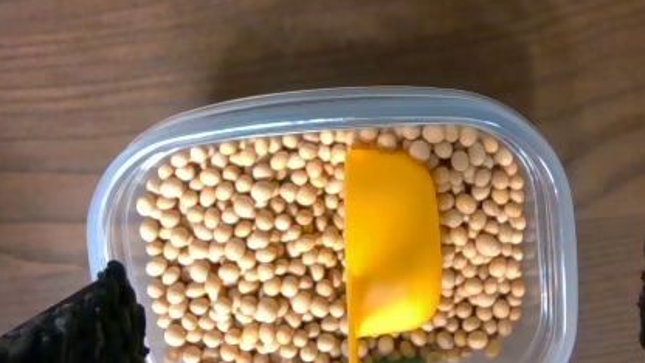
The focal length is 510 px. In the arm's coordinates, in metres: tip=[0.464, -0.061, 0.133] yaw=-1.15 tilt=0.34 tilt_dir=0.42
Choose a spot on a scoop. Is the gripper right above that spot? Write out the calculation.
Scoop: at (391, 208)
Where the gripper would land: (375, 210)
Offset right in the image ≈ 0.005 m
Offset up in the image ≈ 0.000 m
Image right, in the arm's axes = (cos(yaw), sin(yaw)) = (cos(-1.15), sin(-1.15)) = (0.408, -0.913)
Image up, in the arm's axes = (-sin(yaw), cos(yaw)) = (0.913, 0.408)
Move = offset right * image right + offset up * image up = 0.005 * (0.408, -0.913) + 0.000 * (0.913, 0.408) = (0.002, -0.005) m
New position = tip + move = (0.464, -0.061) + (0.002, -0.005) = (0.466, -0.066) m
Length of the move = sqrt(0.002^2 + (-0.005)^2) = 0.005 m
Lined up (within 0.02 m)? 0.005 < 0.02, so yes
